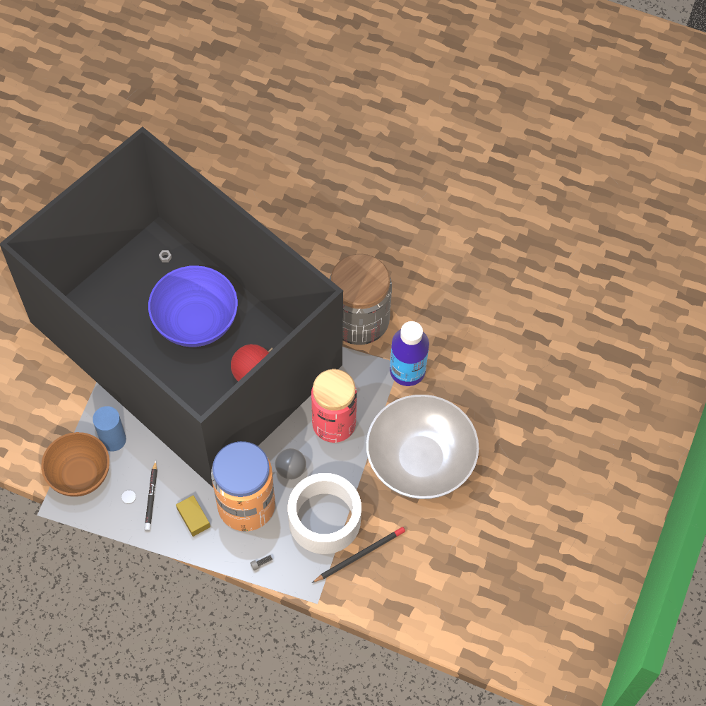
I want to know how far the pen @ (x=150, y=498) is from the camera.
6.5 feet

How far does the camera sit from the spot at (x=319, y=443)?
6.7 feet

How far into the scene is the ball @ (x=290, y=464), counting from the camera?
6.5 feet

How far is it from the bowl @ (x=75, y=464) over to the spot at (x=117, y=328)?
0.7 feet

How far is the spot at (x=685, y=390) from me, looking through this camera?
6.8 feet

